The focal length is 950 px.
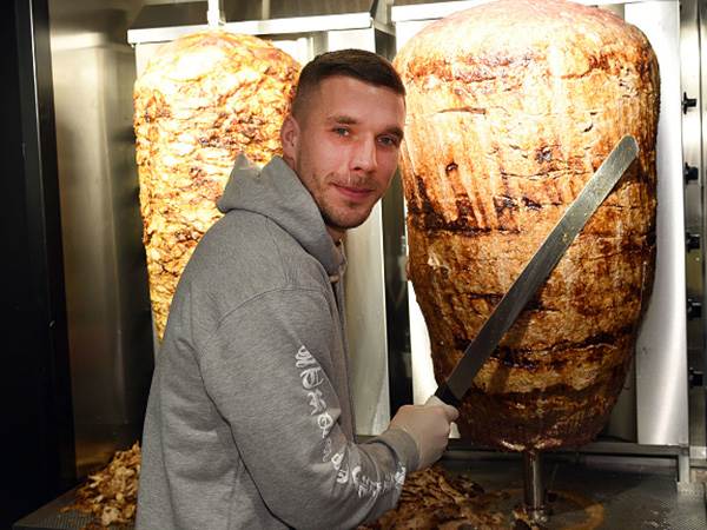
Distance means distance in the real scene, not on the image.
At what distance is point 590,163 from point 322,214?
838 mm

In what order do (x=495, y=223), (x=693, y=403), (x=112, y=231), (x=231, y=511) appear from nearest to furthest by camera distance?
1. (x=231, y=511)
2. (x=495, y=223)
3. (x=693, y=403)
4. (x=112, y=231)

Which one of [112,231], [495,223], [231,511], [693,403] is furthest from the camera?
[112,231]

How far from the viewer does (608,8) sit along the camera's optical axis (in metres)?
2.69

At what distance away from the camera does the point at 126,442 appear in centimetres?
325

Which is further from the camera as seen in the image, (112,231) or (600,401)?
(112,231)

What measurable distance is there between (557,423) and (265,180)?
1.15 meters

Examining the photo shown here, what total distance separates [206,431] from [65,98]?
1.75 m

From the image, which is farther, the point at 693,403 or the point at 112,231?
the point at 112,231

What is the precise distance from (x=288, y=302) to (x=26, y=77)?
1739mm

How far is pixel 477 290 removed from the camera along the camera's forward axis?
7.54 ft

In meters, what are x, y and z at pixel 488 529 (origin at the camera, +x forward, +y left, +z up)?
(2.44, -0.35, -0.68)

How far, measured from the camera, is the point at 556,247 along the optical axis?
212 cm

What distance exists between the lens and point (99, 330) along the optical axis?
309 centimetres

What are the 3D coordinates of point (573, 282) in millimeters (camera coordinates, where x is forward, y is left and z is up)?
(2225, -516, -40)

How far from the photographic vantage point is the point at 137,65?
3162 mm

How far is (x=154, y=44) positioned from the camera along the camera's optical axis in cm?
313

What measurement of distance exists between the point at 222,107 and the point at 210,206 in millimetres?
281

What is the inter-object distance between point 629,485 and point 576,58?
1283mm

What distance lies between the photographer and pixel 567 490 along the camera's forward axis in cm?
273

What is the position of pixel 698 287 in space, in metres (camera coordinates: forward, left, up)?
(2.64, -0.96, -0.06)

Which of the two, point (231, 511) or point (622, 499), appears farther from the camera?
point (622, 499)

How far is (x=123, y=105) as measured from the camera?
10.6 ft
